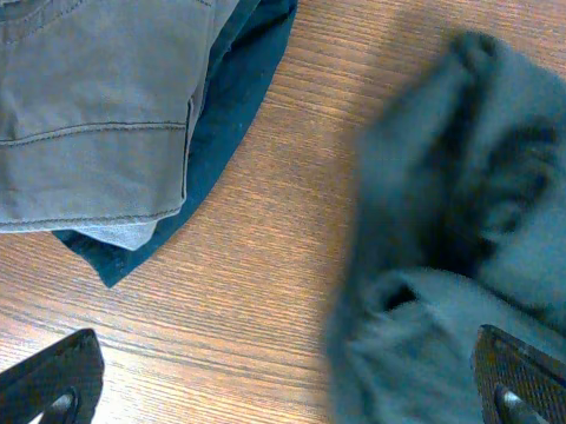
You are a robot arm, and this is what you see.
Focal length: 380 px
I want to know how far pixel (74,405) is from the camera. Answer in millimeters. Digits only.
85
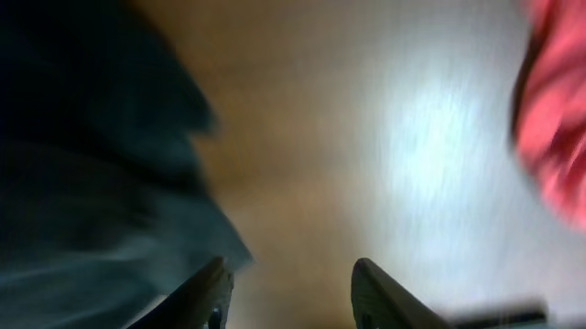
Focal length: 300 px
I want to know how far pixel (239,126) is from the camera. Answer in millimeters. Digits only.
164
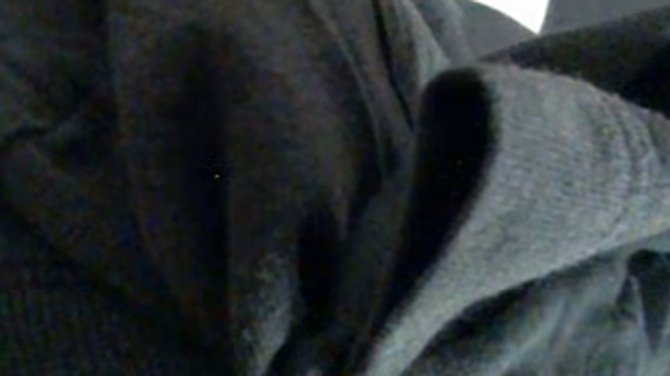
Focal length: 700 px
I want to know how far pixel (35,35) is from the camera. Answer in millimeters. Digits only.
127
